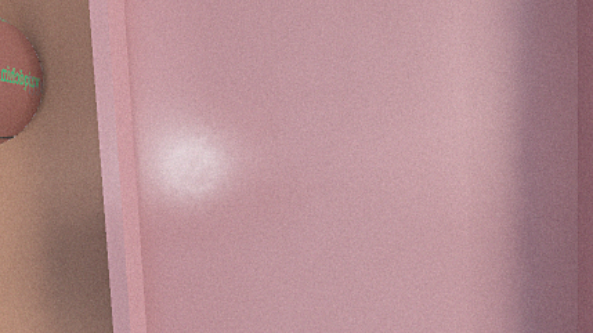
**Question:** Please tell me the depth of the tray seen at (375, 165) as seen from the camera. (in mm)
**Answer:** 224 millimetres

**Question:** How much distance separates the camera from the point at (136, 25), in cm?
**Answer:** 20.8 centimetres

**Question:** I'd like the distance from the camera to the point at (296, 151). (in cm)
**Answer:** 21.9 centimetres

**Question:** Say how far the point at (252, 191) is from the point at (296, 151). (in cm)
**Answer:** 2.4 centimetres

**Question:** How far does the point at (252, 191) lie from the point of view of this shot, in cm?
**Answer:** 21.8 centimetres

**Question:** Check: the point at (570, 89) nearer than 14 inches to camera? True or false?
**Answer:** true

